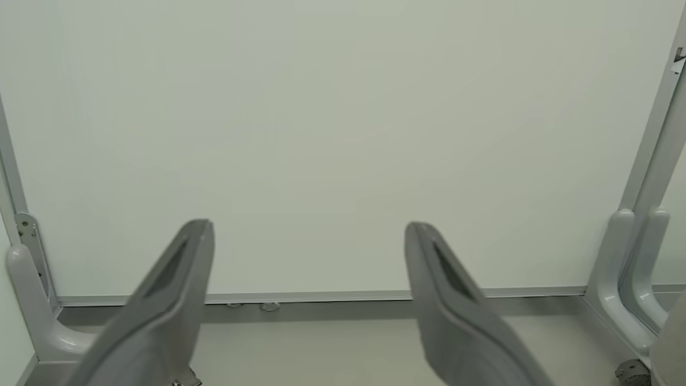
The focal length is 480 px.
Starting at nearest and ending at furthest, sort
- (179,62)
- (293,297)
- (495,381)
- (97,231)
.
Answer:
(495,381), (179,62), (97,231), (293,297)

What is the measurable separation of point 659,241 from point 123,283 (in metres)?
0.922

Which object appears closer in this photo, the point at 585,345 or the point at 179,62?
the point at 179,62

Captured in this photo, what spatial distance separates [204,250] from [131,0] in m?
0.612

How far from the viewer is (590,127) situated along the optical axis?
77.4 centimetres

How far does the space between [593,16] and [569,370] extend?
555 millimetres

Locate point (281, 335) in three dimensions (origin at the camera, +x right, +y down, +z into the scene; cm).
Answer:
(-10.7, 25.3, 83.3)

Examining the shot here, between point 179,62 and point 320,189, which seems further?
point 320,189

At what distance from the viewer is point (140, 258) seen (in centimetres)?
74.7

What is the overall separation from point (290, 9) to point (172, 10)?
153mm

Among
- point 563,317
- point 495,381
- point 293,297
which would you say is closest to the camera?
point 495,381

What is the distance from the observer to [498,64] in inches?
27.94

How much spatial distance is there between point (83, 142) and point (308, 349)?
48.7 centimetres

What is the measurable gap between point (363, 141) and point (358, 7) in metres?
0.187

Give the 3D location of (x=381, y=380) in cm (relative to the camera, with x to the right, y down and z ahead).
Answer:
(6.2, 30.0, 76.0)

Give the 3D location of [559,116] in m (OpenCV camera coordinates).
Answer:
(0.325, -0.114, 0.758)

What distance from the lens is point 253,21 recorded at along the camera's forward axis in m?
0.630

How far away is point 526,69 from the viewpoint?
720 millimetres

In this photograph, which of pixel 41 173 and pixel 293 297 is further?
pixel 293 297

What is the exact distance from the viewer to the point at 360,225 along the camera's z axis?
0.784 m

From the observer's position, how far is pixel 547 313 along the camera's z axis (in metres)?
0.951

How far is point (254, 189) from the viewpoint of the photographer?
729 mm

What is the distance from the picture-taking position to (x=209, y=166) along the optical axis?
70.3 centimetres
